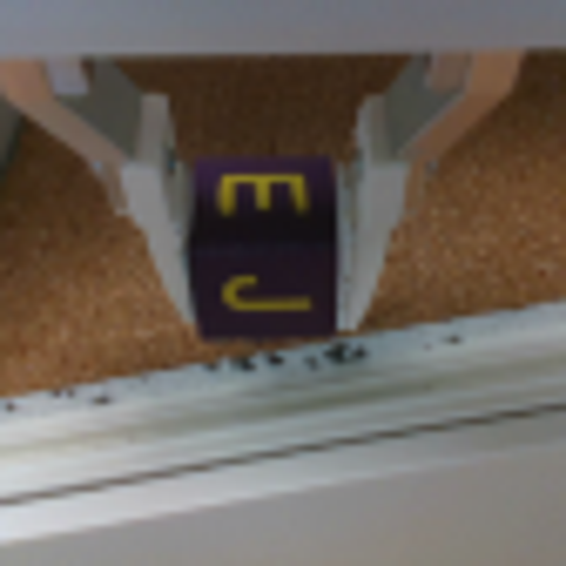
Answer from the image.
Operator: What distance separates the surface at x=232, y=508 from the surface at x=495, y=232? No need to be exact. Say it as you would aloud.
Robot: thirteen centimetres
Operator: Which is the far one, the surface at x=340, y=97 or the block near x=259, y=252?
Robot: the surface at x=340, y=97
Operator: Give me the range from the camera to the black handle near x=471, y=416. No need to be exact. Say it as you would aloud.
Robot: no black handle visible
